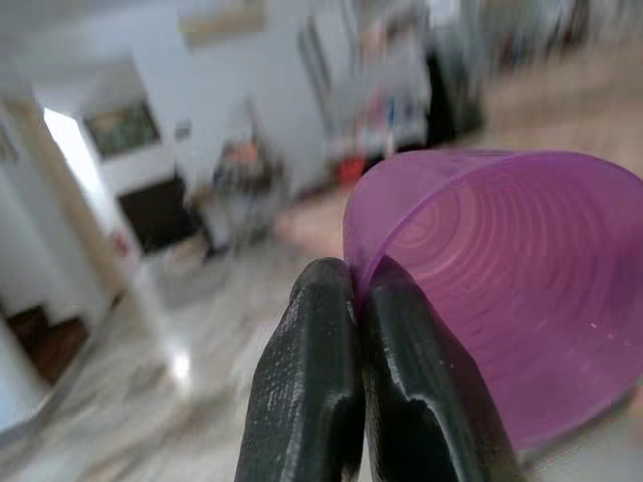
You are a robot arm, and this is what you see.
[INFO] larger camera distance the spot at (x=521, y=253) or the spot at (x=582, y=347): The spot at (x=521, y=253)
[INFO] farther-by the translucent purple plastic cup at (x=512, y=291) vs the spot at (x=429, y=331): 72 mm
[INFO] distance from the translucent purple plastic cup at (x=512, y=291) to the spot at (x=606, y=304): 30 mm
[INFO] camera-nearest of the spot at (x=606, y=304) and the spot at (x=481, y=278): The spot at (x=606, y=304)
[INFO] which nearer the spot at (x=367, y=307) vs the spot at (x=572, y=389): The spot at (x=367, y=307)
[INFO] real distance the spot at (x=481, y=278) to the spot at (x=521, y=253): 17 mm
